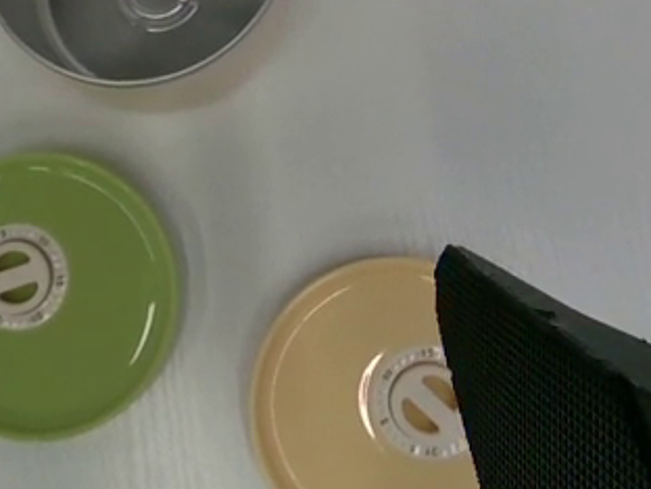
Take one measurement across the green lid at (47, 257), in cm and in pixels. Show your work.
Actual size ~ 11.3 cm
Opposite edges: (38, 152), (63, 435)
Size in the image = sqrt((63 - 38)**2 + (435 - 152)**2) = 284 px
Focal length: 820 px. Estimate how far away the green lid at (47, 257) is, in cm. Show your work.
Depth = focal length * actual size / size in the image = 820 * 11.3 / 284 = 32.6 cm
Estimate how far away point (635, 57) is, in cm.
33.1
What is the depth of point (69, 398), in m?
0.325
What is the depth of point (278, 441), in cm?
31.5
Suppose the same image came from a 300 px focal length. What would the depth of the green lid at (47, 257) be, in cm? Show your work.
Depth = focal length * actual size / size in the image = 300 * 11.3 / 284 = 11.9 cm
